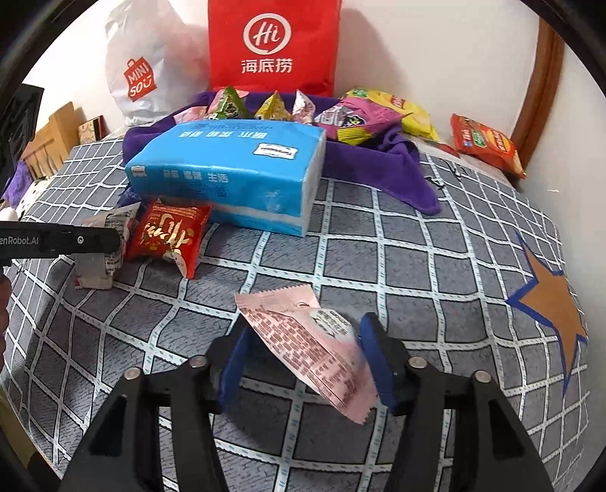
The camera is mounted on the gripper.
Checking: how far is the surface at [180, 358] from the surface at [218, 154], in meters?
About 0.129 meters.

What distance is the surface at [410, 87] from the camera at, in meters?
About 0.363 meters.

The surface at [149, 194] and the surface at [375, 182]: which is further from the camera?
The surface at [375, 182].

Who is nearer to the camera, the surface at [218, 154] or the surface at [239, 399]?
The surface at [239, 399].

Which of the surface at [180, 358] and the surface at [294, 253] is the camera farther from?
The surface at [294, 253].

What's the distance between the surface at [149, 194] and the surface at [410, 87], in meters?
About 0.511 meters.

How far is the surface at [375, 182] from the surface at [239, 399], in meters?
About 0.212 meters.

